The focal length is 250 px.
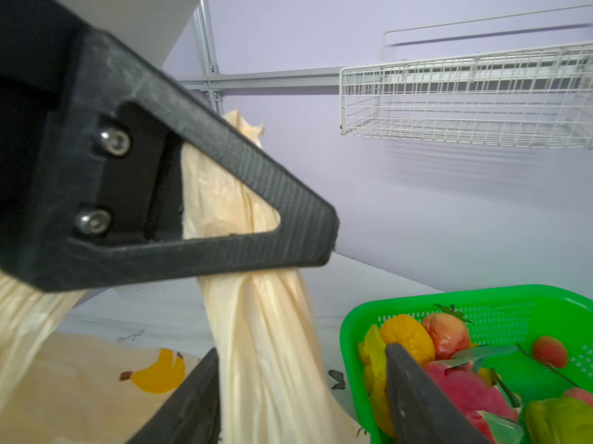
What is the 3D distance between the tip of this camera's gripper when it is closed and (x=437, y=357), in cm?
29.3

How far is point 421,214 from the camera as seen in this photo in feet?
1.651

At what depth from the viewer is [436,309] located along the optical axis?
362 millimetres

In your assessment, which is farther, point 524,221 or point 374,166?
point 374,166

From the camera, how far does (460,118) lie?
40.1 cm

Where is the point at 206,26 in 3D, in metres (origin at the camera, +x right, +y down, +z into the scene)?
(-0.230, -0.471, 0.634)

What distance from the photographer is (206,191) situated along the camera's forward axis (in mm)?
71

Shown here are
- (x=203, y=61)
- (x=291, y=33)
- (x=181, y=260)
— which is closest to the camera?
(x=181, y=260)

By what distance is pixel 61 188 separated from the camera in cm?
6.3

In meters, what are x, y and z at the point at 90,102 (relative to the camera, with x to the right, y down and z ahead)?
(-0.050, -0.027, 0.062)

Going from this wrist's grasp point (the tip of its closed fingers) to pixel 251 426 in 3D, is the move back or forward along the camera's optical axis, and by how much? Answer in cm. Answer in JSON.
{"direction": "back", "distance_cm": 2.6}

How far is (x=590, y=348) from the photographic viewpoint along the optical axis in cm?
34.0

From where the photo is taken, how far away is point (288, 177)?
0.216 ft

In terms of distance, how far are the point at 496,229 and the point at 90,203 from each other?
1.810 feet

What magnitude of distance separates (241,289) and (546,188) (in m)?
0.510

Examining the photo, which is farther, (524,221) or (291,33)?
(291,33)

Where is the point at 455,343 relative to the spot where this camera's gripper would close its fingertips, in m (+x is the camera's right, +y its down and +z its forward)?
(0.193, 0.091, 0.207)

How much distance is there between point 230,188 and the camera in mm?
70

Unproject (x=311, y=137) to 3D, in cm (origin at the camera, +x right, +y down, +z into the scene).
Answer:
(3.7, -18.9, 58.9)

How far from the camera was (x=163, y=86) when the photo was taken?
0.063 m

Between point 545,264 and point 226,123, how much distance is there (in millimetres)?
568

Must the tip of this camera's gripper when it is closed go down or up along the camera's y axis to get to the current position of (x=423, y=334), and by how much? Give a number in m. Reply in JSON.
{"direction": "down", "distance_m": 0.077}

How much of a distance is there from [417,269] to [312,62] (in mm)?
477

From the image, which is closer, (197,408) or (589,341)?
(197,408)

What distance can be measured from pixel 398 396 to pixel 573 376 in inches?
18.55

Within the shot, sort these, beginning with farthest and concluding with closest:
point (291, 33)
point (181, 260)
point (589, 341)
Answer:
point (291, 33)
point (589, 341)
point (181, 260)

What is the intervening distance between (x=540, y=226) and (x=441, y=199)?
149 millimetres
